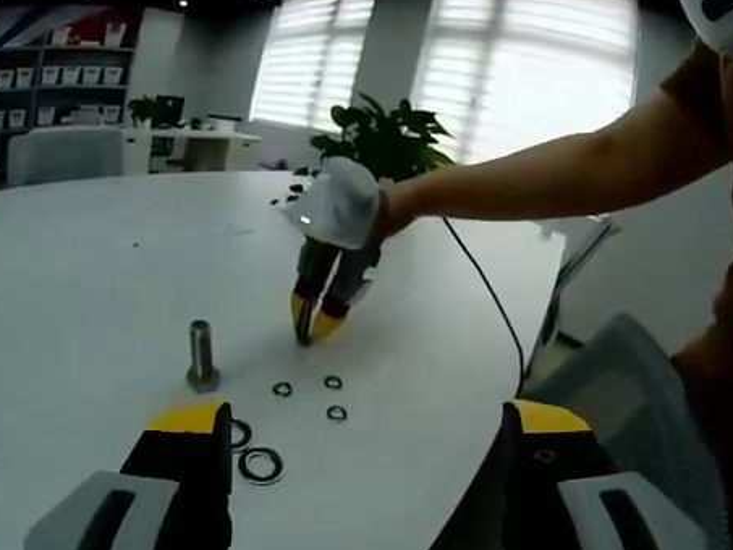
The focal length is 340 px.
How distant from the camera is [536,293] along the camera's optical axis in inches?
29.35

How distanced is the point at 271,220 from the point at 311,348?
0.481 m

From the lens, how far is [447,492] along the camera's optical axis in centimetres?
24.2

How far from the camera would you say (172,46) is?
3.587 meters

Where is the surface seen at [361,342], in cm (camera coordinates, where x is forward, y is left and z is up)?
(42.3, 0.6, -8.4)

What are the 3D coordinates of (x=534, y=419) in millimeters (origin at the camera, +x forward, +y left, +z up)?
(93, -54, -47)

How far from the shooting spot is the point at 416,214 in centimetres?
35.1

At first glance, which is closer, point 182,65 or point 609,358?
point 609,358

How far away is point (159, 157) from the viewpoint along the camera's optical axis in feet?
8.697

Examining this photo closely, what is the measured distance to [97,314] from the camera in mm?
316

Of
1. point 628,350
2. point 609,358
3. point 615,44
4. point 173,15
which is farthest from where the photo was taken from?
point 173,15

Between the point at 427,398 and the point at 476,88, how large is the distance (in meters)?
2.581

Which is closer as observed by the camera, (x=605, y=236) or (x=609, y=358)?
(x=609, y=358)

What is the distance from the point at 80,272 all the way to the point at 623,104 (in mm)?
2736

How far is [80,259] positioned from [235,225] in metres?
0.353

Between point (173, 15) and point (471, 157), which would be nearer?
point (471, 157)

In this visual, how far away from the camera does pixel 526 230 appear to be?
1.558m

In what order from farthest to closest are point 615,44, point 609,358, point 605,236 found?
point 615,44
point 605,236
point 609,358

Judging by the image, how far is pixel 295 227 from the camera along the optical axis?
2.560 feet

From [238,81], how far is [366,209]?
4.848 m

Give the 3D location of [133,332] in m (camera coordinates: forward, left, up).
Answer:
(0.315, 0.258, -0.067)

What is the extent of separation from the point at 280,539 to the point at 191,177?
114.4cm

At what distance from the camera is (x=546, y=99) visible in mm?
1956
